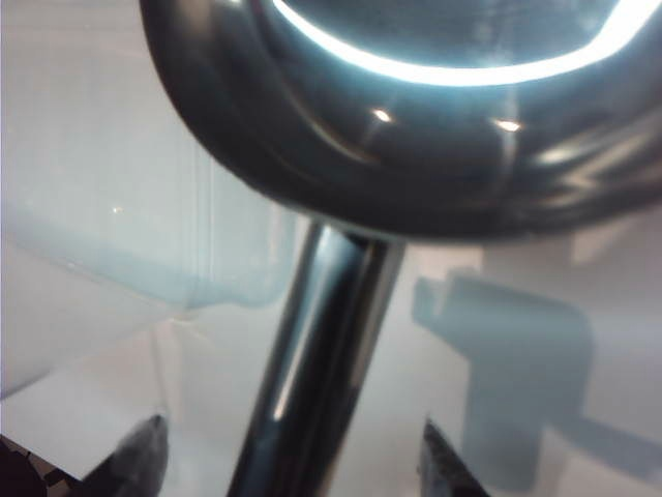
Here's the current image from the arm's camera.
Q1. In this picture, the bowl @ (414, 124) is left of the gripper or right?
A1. Right

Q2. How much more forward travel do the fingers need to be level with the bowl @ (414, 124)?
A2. Around 5.7cm

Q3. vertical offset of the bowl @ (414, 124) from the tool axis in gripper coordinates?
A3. Up 4.6cm

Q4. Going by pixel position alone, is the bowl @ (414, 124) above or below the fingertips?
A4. Above

